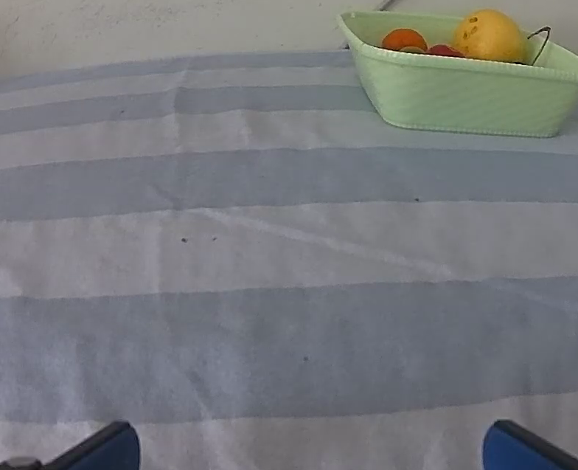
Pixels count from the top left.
Roughly how far is the bed at (232,310) from the spot at (164,454) in the actual scene?
Answer: I get 2.7 inches.
What is the distance between the spot at (388,154) and the green basket at (469,94), measured point to point?
Answer: Estimated: 2.7 inches.
What's the depth to the small round fruit at (404,38)?
Answer: The depth is 16.8 inches.
How do the bed at (232,310) and the big round fruit at (489,35) compare, which is closer to the camera?
Answer: The bed is closer to the camera.
The green basket at (469,94) is how far from the camera?
Answer: I'd estimate 12.8 inches.
Let me know whether the striped sheet at (232,250) is farther from the camera than 20 inches. Return a boolean.
Answer: False
Compare the depth of the spot at (113,29) and the spot at (182,123). Which is farther?
Answer: The spot at (113,29) is farther.
What's the depth to the spot at (164,454)?
Answer: Maybe 6.4 inches.
